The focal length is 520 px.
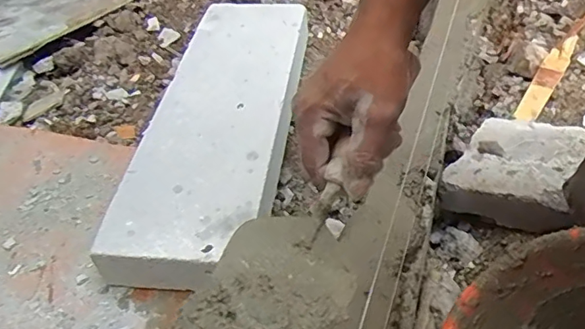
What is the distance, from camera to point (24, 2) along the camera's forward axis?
4.141 feet

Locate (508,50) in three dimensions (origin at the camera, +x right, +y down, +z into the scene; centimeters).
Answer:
(50.4, -26.6, 118.0)

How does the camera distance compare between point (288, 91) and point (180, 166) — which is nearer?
point (180, 166)

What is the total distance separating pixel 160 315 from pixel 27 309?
177mm

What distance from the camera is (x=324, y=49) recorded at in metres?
1.100

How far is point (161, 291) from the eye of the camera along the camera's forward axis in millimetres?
668

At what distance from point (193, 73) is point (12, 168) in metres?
0.325

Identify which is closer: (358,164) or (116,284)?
(358,164)

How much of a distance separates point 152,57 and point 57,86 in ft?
0.653

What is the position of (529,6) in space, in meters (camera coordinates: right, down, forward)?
(0.585, -0.389, 1.244)

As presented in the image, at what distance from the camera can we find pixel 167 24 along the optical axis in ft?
3.819

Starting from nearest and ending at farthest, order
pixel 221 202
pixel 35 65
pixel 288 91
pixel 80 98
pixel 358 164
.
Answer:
pixel 358 164, pixel 221 202, pixel 288 91, pixel 80 98, pixel 35 65

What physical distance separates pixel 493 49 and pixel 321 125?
3.230ft

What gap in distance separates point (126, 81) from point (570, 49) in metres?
0.909

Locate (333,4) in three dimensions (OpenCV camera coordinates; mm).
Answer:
(95, -376, 1199)

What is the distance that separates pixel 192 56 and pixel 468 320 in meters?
0.623

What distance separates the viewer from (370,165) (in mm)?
351

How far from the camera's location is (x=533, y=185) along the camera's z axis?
0.778 metres

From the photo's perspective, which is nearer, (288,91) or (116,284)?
(116,284)

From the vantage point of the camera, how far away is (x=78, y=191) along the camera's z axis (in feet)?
2.647

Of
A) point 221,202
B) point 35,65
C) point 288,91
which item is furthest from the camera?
point 35,65

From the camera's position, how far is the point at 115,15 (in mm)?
1188

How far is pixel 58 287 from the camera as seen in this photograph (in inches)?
27.30
